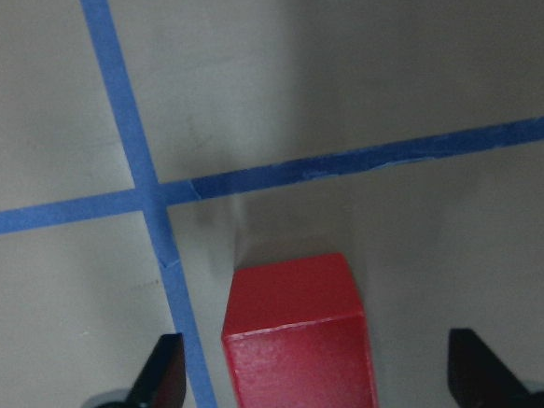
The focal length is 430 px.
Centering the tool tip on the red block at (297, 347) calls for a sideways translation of 0.7 centimetres to the left.
